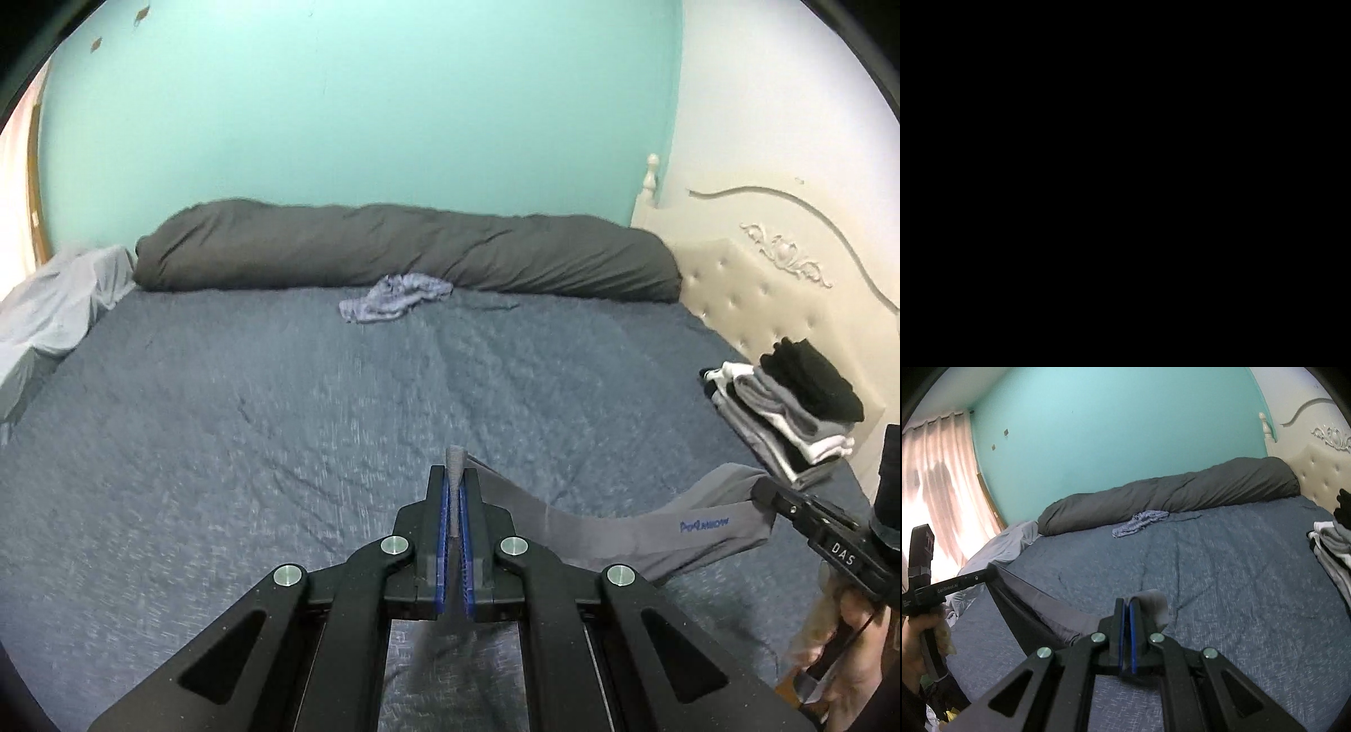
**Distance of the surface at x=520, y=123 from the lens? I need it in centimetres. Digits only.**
97.0

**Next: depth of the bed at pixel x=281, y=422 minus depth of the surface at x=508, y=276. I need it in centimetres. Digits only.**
-47.2

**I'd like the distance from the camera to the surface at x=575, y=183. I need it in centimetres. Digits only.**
114.0

